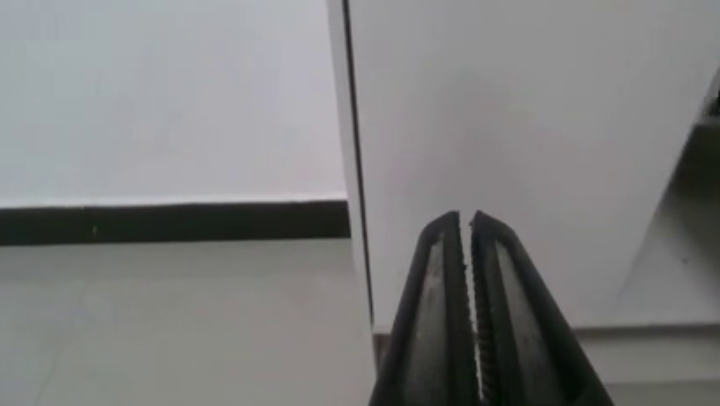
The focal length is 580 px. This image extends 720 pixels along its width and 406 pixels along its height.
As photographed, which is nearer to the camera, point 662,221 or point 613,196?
point 613,196

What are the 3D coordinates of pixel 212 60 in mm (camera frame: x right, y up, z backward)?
(-136, 130, -561)

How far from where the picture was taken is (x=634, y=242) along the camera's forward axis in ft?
1.318

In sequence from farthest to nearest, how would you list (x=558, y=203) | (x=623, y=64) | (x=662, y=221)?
1. (x=662, y=221)
2. (x=558, y=203)
3. (x=623, y=64)

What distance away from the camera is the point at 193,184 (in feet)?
2.141

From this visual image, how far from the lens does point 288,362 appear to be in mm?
593

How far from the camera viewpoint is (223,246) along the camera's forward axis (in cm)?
69.4

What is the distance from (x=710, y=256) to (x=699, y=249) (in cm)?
1.1

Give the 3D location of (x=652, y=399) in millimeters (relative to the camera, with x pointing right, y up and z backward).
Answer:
(300, -202, -554)

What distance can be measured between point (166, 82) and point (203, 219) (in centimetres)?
16.3

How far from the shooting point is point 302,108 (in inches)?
23.24

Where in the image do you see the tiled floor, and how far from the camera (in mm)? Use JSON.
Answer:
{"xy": [105, 389], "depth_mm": 589}

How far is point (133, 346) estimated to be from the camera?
61.6cm

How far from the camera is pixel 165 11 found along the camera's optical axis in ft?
1.755

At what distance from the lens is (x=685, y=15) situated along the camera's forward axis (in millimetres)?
289

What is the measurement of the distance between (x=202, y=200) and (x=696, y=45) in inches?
20.31

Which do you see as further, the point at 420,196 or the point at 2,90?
the point at 2,90

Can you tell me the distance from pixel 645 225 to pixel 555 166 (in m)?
0.094
